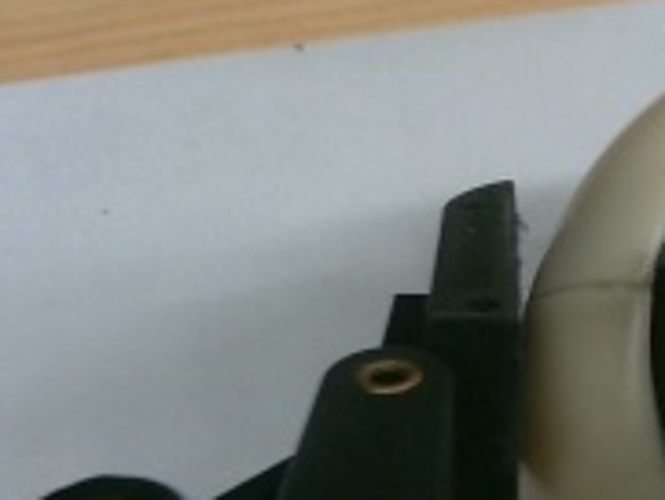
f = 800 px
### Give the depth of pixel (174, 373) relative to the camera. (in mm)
186 millimeters.

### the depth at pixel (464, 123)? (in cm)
21.2 centimeters.

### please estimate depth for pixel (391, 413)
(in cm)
7.0 centimeters.

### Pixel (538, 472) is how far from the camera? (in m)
0.083 meters.

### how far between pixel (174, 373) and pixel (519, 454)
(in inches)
4.7 inches.

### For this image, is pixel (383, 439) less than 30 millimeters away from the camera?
Nope.

